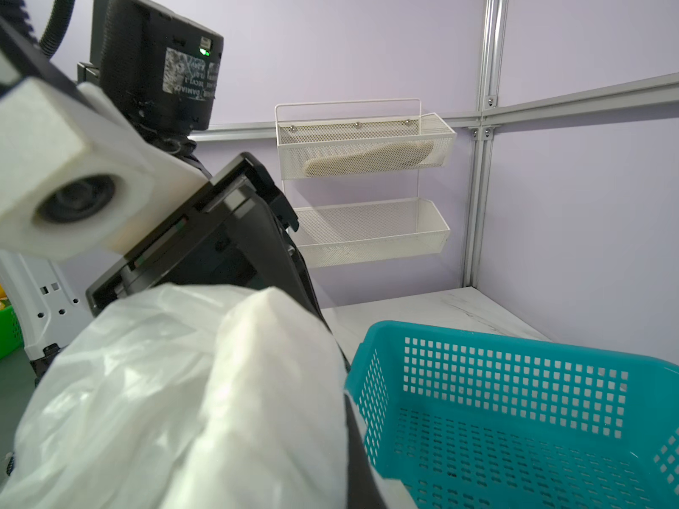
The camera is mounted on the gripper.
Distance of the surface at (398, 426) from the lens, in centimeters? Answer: 39.9 cm
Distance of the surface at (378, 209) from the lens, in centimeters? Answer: 67.6 cm
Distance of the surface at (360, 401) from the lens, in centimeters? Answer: 33.1 cm
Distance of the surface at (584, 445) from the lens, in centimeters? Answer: 36.4 cm
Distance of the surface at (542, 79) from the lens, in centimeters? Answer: 54.3 cm
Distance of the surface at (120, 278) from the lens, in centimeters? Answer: 12.9 cm
